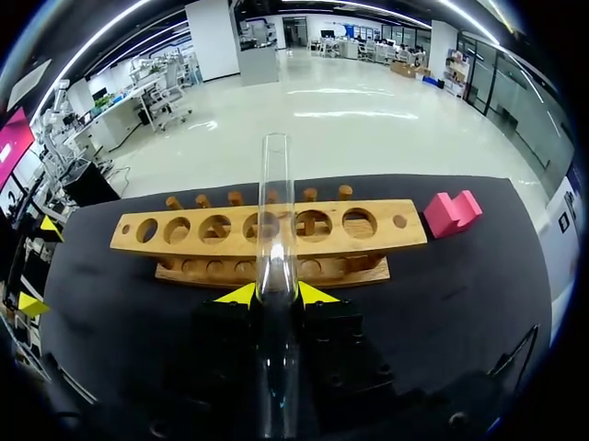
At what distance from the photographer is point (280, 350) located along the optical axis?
0.253 feet

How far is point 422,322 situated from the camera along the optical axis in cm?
13.0

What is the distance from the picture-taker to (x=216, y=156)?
5.475 feet

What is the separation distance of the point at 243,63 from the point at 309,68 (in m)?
1.681

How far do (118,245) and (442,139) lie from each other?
287.6cm

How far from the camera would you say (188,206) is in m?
0.239

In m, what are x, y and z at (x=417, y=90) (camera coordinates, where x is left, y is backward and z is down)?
(-2.943, -2.820, -2.703)

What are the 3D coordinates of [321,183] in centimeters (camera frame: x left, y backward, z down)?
(-5.0, -24.5, -4.0)

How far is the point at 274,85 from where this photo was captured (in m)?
2.812

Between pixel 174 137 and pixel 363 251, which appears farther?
pixel 174 137

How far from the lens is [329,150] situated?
63.30 inches

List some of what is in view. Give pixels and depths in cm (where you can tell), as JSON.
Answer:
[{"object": "pink block", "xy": [451, 213]}, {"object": "test tube", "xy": [275, 211], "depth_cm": 10.1}]

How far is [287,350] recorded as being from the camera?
0.077 m

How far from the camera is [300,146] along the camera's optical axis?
166.4 cm

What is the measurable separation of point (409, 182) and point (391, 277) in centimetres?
15.1

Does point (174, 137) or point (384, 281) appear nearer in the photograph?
point (384, 281)

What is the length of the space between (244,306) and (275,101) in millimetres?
2780

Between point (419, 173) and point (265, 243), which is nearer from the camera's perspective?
point (265, 243)
